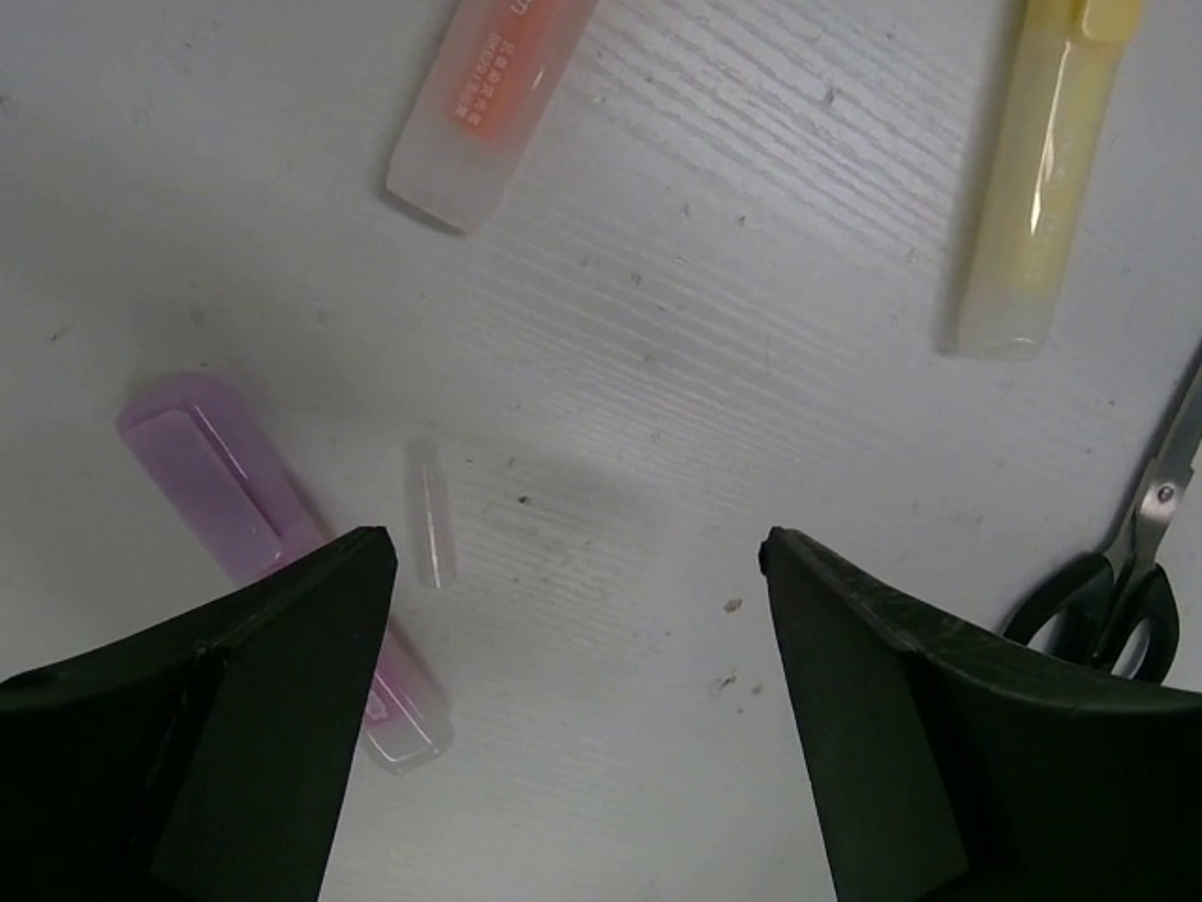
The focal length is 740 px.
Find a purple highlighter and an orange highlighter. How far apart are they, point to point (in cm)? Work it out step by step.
Purple highlighter: pixel (252, 517), depth ≈ 16.7 cm
Orange highlighter: pixel (494, 85), depth ≈ 14.7 cm
Difference in the image plane ≈ 10.6 cm
Depth difference = 16.7 - 14.7 = 2.0 cm
Distance = sqrt(difference in the image plane^2 + depth difference^2) = sqrt(10.6^2 + 2.0^2) = 10.8 cm
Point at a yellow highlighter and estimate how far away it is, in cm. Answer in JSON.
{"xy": [1035, 179], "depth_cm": 17.5}
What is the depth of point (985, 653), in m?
0.08
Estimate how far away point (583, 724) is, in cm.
21.9
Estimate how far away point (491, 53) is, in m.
0.14
